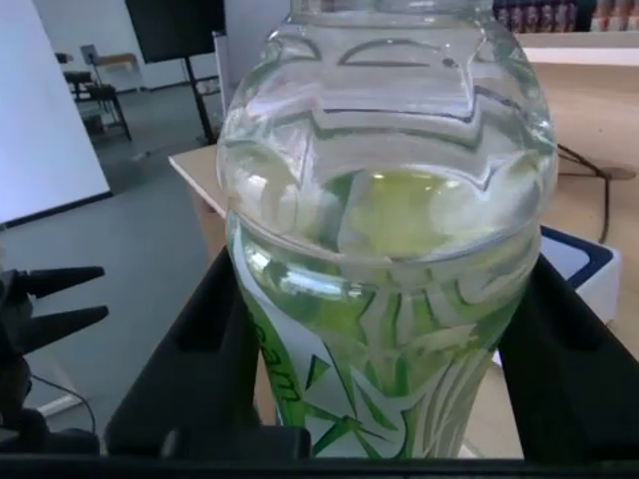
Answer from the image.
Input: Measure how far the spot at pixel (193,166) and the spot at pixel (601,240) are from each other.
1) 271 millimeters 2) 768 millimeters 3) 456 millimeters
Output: 2
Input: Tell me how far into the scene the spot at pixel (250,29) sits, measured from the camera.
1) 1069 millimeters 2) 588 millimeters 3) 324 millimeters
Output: 1
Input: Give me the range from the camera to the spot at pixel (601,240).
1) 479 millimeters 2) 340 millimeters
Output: 1
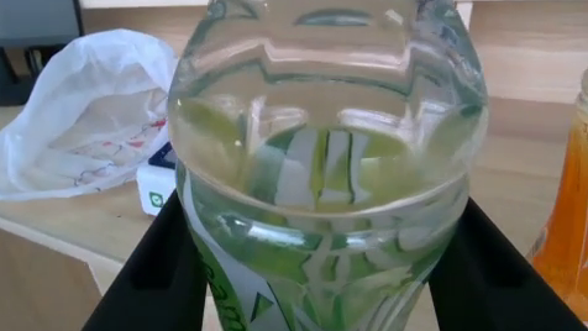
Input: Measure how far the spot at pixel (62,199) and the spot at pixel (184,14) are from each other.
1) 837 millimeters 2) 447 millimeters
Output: 2
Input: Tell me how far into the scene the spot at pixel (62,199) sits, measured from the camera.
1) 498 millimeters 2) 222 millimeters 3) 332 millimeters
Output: 1
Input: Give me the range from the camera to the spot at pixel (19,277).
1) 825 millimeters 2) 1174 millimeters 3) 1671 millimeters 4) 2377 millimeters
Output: 2
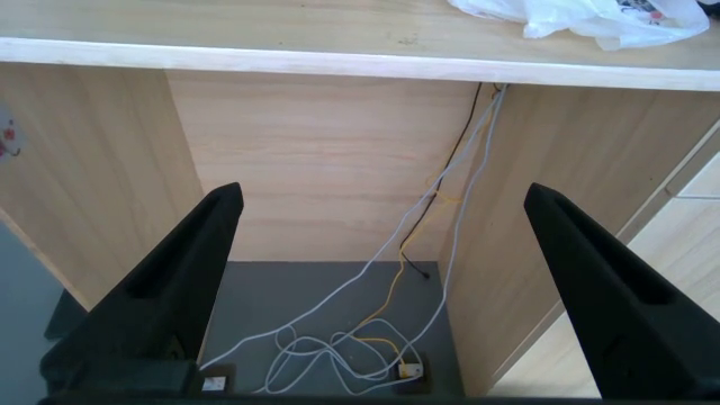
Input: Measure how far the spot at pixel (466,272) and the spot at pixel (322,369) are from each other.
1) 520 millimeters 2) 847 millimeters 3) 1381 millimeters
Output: 1
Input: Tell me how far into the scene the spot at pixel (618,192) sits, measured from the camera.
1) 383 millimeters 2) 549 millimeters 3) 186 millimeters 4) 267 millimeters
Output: 2
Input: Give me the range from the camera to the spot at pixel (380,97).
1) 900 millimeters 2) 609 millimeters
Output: 1
